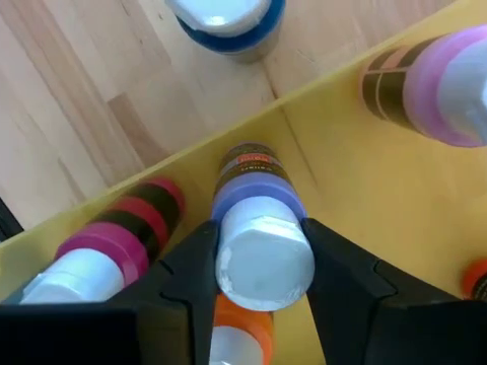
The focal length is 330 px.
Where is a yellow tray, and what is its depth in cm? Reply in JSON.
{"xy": [437, 204], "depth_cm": 17.8}
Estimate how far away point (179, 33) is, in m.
0.168
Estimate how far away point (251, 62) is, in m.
0.168
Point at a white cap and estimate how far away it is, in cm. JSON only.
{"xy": [264, 258], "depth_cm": 8.7}
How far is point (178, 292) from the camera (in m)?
0.062
